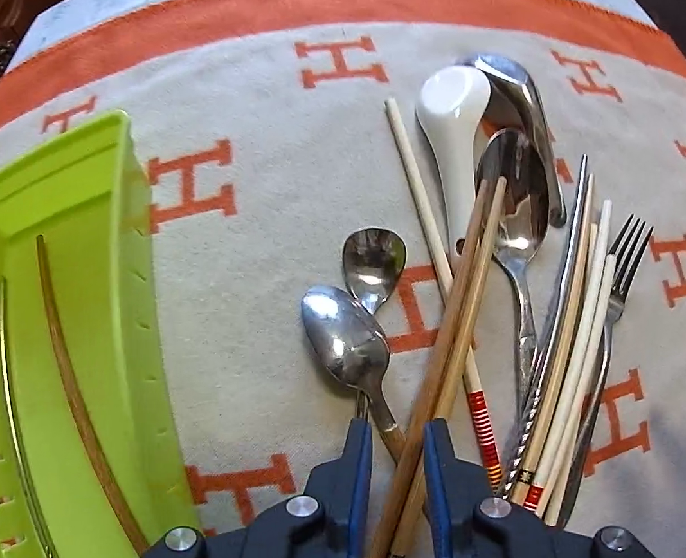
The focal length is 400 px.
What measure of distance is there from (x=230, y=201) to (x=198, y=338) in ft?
0.21

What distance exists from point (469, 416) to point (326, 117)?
0.517 ft

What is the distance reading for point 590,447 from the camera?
14.7 centimetres

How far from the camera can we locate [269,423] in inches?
5.86

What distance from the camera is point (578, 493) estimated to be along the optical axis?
0.460 feet

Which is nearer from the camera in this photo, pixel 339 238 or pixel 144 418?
pixel 144 418

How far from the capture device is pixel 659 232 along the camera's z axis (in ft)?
0.60

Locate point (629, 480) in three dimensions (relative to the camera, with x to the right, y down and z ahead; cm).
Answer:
(14.3, 9.8, 14.1)

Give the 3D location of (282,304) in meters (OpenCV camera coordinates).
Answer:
(-0.025, 0.010, 0.163)

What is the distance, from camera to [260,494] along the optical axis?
0.459 feet

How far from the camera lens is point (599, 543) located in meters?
0.05

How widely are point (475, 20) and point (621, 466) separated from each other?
292 millimetres

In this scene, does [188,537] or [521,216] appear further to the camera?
[521,216]

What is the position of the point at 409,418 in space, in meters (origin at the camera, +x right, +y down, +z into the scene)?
(0.026, 0.056, 0.150)

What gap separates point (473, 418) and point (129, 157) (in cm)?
18.1

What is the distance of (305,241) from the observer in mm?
171

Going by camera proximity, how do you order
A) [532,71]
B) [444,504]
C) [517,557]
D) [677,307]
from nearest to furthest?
[517,557]
[444,504]
[677,307]
[532,71]

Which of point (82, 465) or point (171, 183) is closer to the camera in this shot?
point (82, 465)

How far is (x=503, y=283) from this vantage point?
169 mm

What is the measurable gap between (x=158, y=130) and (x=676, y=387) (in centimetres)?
31.7

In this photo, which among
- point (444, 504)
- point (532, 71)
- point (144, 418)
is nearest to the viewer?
point (444, 504)

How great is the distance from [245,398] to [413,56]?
205 millimetres

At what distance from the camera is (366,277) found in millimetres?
160
